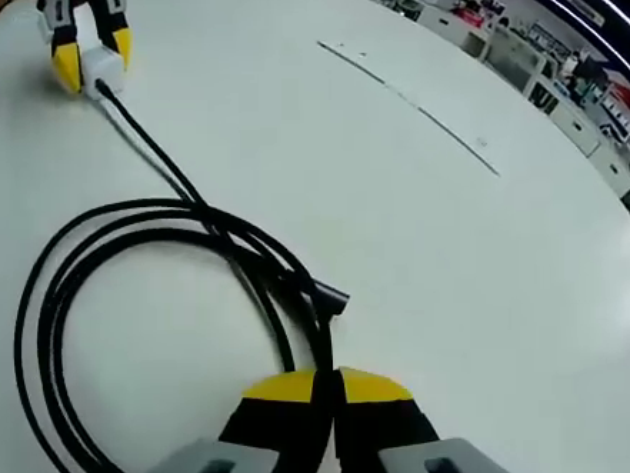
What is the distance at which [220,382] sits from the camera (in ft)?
0.37

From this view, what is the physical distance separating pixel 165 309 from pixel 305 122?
17.6cm

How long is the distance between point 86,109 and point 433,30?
2300 mm

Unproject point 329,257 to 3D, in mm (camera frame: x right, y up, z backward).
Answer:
(8, -12, -164)

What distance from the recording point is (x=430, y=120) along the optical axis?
0.30 m

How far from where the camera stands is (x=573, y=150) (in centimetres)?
53.6

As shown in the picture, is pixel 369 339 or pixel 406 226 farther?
pixel 406 226

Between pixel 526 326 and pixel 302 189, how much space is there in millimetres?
188

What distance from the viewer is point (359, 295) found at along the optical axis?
0.512 ft

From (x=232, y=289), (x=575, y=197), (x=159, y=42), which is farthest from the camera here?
(x=575, y=197)

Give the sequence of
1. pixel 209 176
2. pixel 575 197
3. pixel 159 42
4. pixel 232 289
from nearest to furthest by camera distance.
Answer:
pixel 232 289 < pixel 209 176 < pixel 159 42 < pixel 575 197

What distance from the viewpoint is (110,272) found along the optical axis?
125 millimetres

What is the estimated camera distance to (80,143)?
6.37 inches

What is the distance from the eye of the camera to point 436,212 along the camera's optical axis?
8.34 inches

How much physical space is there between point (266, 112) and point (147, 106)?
0.326 feet

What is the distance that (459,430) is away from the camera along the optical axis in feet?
0.40

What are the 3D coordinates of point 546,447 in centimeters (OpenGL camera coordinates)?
(15.5, -14.4, -11.9)

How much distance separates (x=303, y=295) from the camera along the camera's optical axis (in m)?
0.14

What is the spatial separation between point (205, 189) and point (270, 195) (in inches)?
1.57

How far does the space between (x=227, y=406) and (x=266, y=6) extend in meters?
0.60

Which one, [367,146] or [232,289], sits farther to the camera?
[367,146]

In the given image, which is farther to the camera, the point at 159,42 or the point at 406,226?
the point at 159,42

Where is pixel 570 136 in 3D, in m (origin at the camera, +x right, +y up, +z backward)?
(1.698, 0.681, -1.391)
